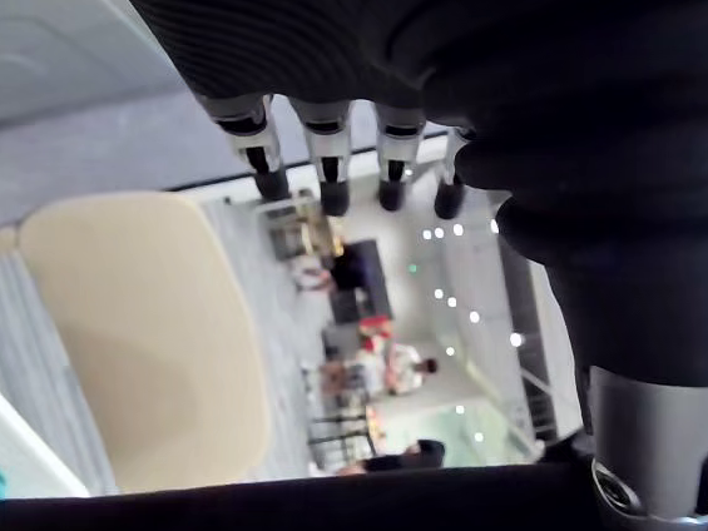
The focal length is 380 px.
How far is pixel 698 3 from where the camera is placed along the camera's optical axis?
3.8 centimetres

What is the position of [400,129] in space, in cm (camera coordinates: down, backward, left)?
(-4.6, -12.9, -1.6)

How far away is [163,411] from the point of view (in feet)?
1.459

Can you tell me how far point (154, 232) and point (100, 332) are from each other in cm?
12.3

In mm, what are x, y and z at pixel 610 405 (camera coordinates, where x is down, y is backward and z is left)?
(24, -63, -44)

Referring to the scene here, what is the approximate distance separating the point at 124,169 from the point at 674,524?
0.560m

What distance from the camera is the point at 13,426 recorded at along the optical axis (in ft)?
1.151

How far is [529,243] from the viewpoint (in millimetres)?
64

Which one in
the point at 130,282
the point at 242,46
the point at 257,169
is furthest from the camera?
the point at 130,282

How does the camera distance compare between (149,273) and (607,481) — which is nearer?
(607,481)

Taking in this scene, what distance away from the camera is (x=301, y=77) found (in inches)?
3.57

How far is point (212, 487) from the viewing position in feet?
0.367

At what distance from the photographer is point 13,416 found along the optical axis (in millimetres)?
354

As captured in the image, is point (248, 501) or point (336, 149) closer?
point (248, 501)

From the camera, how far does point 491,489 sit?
0.095 metres

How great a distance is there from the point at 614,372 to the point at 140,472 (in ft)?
1.702

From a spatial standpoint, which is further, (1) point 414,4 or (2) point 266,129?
(2) point 266,129

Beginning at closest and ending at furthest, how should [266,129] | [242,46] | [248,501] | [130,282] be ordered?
[242,46], [248,501], [266,129], [130,282]

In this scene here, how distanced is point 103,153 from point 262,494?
1.656 ft

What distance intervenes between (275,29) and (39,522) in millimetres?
144

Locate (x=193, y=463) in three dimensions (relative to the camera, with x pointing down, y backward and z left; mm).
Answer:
(237, -451, 191)

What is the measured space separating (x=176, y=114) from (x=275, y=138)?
0.406 metres

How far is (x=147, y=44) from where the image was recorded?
364 millimetres
